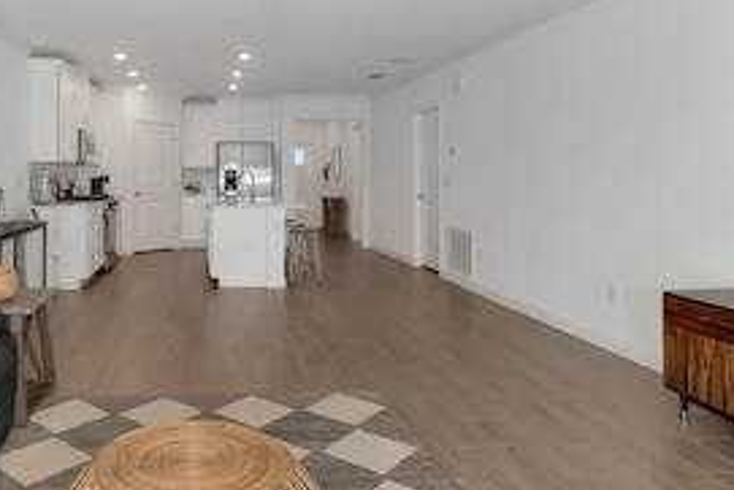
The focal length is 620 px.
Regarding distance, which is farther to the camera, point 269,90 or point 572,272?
point 269,90

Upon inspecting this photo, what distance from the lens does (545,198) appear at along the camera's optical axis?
18.4 feet

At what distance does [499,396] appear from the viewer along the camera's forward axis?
3.92 metres

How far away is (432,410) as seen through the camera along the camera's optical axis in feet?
12.0

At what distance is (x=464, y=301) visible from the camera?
254 inches

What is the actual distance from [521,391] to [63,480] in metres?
2.60

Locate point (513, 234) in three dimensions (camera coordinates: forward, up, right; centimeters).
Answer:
(612, 14, 123)

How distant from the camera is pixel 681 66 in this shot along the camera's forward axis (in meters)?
4.10

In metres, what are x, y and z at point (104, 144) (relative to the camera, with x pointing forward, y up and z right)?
(8.69, 1.51, -4.01)

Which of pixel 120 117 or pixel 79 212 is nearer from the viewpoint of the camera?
pixel 79 212

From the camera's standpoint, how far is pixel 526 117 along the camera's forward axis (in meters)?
5.80

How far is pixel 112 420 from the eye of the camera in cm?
313

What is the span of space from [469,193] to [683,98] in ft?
9.73

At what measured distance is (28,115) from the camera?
18.9 feet

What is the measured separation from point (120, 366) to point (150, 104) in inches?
245

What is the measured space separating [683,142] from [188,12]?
3.48 metres

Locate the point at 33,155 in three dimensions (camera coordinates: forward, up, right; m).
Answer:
(5.86, 0.92, -3.49)

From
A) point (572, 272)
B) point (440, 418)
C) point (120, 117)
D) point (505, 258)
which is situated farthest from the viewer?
point (120, 117)

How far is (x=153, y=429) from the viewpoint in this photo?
6.19 feet

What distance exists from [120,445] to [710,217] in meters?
3.49

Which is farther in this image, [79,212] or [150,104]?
[150,104]

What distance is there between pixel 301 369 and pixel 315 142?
8.49 metres

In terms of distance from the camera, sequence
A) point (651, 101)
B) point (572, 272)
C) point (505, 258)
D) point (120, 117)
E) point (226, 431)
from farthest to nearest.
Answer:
1. point (120, 117)
2. point (505, 258)
3. point (572, 272)
4. point (651, 101)
5. point (226, 431)
